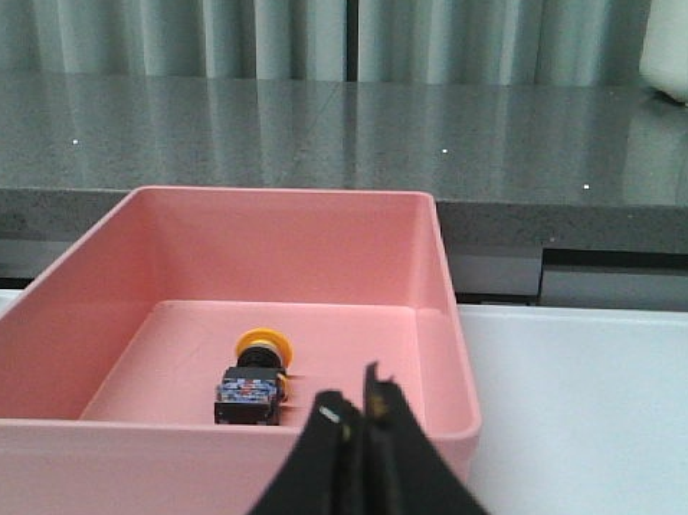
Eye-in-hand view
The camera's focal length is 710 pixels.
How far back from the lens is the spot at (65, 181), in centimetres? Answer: 60.4
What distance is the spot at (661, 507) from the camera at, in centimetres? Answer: 38.3
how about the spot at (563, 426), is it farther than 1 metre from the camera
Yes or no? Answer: No
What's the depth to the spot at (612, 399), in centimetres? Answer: 47.7
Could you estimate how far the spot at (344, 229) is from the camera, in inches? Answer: 22.3
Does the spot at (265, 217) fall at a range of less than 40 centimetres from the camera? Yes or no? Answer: No
